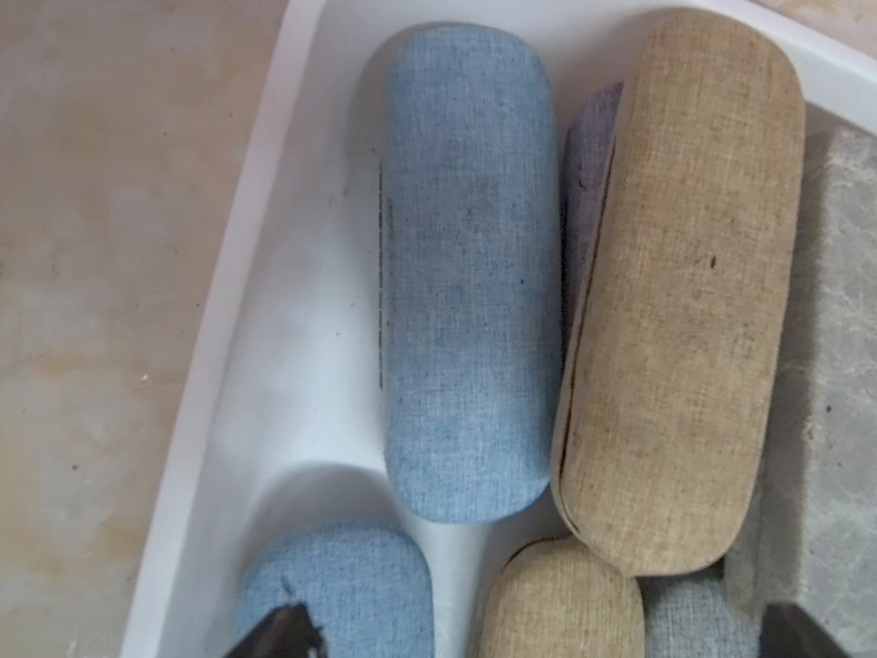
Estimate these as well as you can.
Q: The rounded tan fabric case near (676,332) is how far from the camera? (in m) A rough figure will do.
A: about 0.17 m
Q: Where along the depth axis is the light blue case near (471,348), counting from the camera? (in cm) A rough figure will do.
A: about 20 cm
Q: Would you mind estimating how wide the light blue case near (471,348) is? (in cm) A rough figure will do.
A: about 6 cm
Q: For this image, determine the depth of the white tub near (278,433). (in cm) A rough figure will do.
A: about 21 cm
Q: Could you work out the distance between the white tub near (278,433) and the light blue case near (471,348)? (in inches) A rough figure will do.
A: about 3 in
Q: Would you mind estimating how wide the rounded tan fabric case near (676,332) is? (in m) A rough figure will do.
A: about 0.06 m
